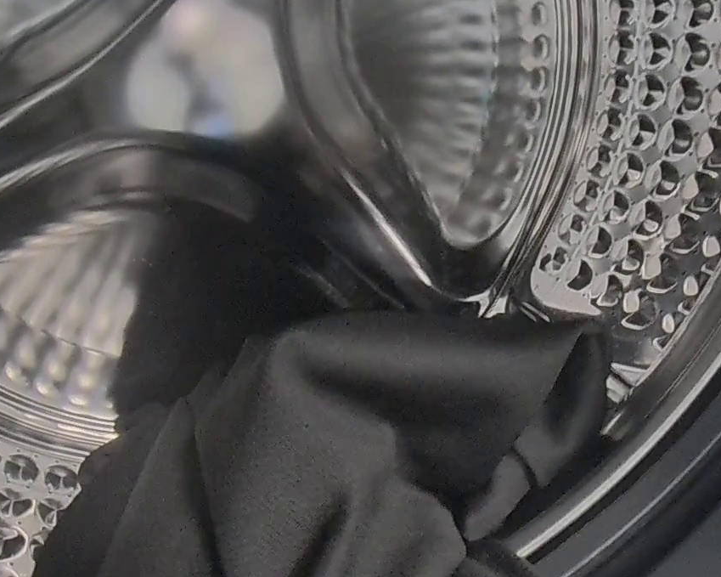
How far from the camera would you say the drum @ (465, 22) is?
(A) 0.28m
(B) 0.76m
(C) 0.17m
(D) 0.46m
(A)
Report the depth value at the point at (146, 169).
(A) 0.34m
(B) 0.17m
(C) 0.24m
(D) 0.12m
(C)
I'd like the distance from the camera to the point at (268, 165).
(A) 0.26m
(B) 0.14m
(A)
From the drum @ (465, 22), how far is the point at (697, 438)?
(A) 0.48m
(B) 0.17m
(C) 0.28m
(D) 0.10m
(C)
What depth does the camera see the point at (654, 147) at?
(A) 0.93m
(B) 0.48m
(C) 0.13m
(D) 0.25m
(D)
